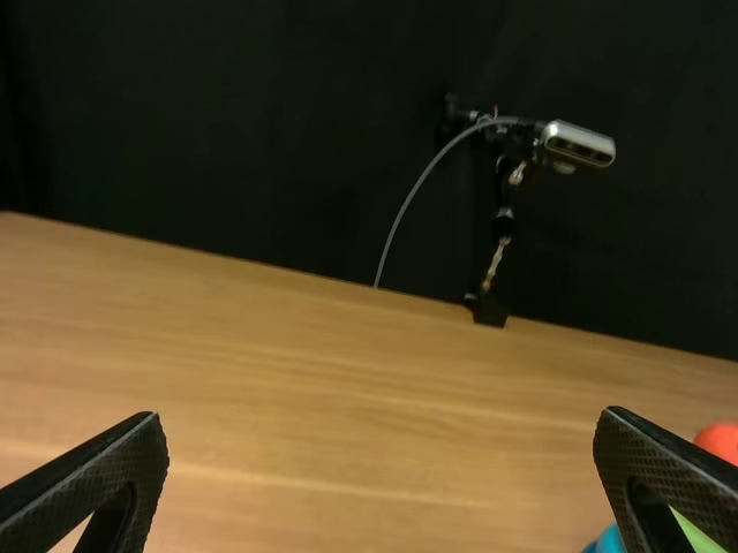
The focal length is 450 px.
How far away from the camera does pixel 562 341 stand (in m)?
0.654

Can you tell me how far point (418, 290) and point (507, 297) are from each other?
0.183 metres

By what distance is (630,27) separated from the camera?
0.667 meters

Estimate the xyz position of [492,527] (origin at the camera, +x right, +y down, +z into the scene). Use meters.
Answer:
(0.087, 0.183, 0.322)

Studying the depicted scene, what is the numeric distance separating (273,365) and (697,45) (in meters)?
0.776

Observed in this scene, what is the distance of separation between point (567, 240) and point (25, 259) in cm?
78.7

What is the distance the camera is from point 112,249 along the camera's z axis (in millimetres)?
551

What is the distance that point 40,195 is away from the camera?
66.9 cm

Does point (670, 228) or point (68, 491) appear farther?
point (670, 228)

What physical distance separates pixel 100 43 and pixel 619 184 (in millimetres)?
816

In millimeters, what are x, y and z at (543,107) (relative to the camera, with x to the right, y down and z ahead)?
(270, -263, 708)

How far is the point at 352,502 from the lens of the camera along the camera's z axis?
0.311m

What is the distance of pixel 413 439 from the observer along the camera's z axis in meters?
0.385

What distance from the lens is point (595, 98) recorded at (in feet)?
2.313

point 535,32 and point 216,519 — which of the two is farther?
point 535,32

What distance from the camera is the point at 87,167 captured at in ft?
2.158

